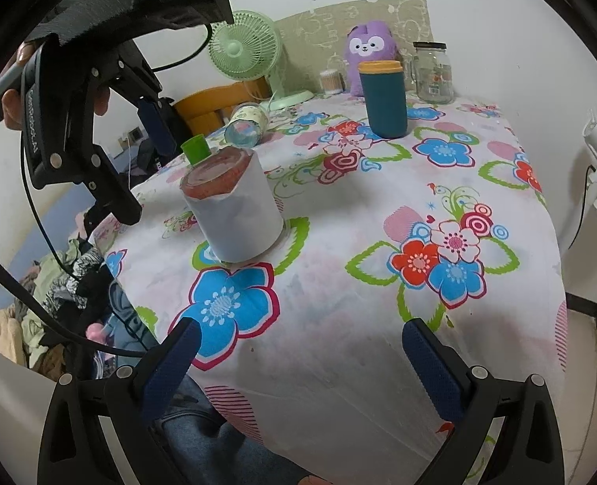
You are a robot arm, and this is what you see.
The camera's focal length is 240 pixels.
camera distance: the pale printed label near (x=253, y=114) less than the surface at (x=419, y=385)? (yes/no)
no

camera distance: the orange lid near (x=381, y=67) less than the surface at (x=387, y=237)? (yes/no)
no

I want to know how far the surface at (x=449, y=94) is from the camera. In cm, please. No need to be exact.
roughly 37 cm

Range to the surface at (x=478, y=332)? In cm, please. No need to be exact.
roughly 10 cm

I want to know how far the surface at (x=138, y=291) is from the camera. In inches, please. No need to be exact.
roughly 8 in

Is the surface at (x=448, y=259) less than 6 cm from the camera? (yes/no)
no

